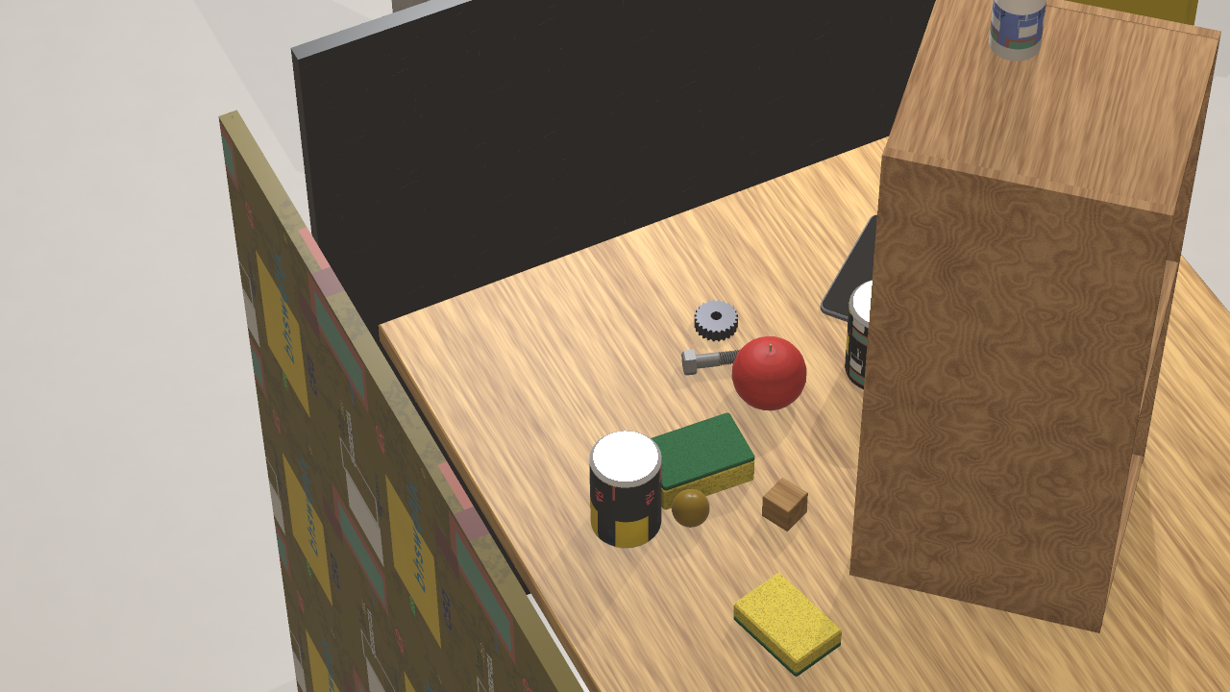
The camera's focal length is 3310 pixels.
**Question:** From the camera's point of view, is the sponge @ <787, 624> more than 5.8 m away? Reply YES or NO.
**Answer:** NO

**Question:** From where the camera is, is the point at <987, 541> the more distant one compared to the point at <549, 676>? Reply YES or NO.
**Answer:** YES

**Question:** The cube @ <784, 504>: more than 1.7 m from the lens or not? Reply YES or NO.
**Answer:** YES

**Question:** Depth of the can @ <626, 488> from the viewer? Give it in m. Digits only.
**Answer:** 3.4

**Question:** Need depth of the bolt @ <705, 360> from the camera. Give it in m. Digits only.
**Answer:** 3.6

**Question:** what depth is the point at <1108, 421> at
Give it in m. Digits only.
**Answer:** 3.1

